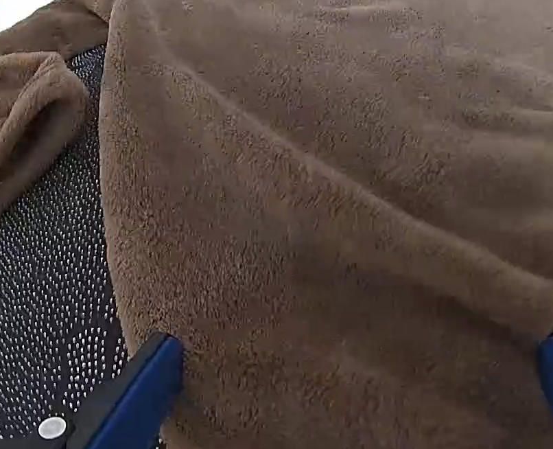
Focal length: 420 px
Range to the dotted black bench at (x=19, y=296)? Answer: 149 millimetres
The brown fleece garment at (x=368, y=173) is how far from the camera? Answer: 141 millimetres
Checking: how far is point (x=326, y=32) from my camera right now? Answer: 203 millimetres
what's the real distance the dotted black bench at (x=19, y=296) to the brown fleece garment at (x=368, y=173) Answer: 147 millimetres
Range to point (x=318, y=206)? Answer: 130 millimetres
Point (x=152, y=426) is less than 120 millimetres from camera, true? Answer: yes
